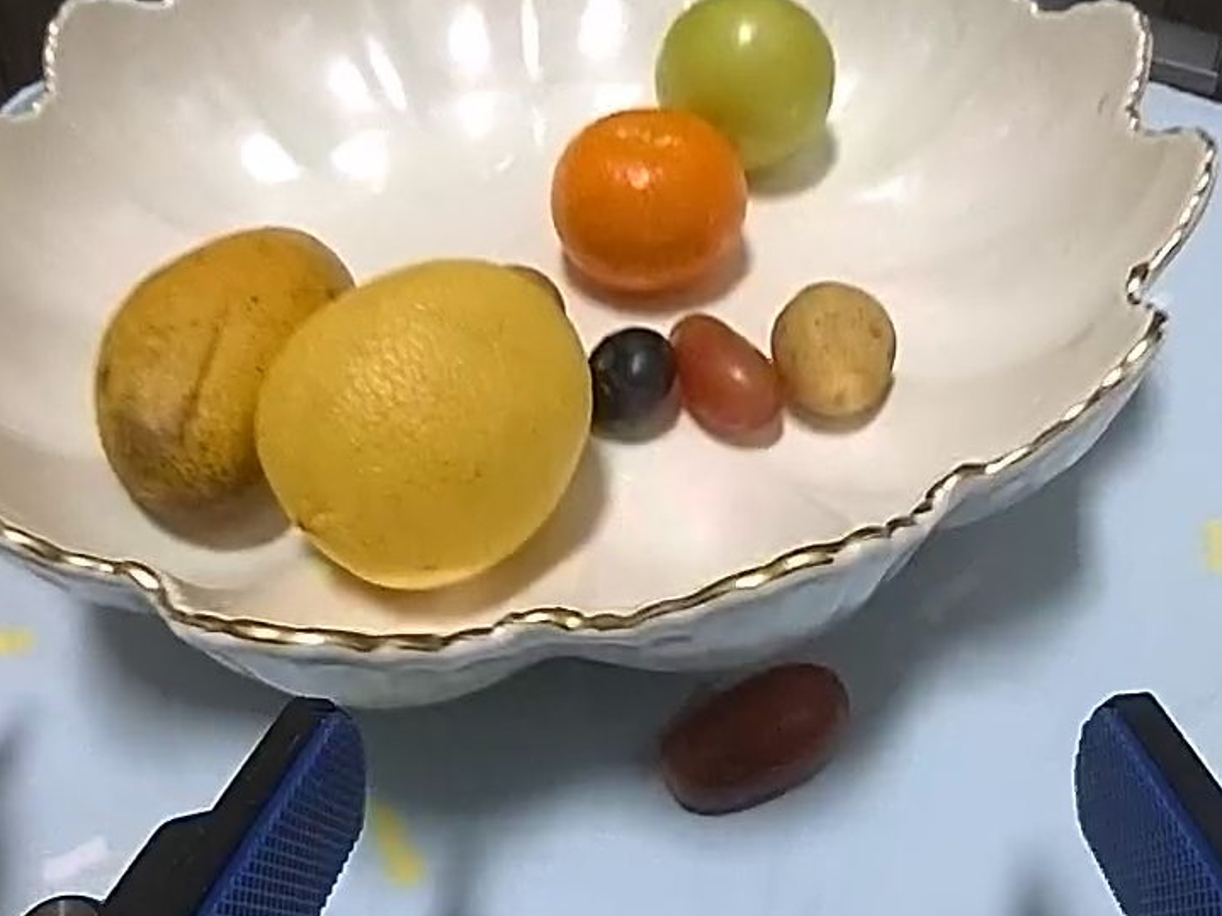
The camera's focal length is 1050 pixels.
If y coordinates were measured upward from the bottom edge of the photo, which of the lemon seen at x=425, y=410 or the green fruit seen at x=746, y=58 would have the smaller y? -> the lemon
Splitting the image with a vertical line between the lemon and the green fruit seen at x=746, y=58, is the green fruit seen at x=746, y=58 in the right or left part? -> right
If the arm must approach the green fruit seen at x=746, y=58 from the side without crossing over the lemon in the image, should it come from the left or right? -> right
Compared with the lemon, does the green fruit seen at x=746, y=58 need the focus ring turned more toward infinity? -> yes
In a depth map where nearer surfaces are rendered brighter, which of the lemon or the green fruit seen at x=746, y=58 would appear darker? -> the green fruit
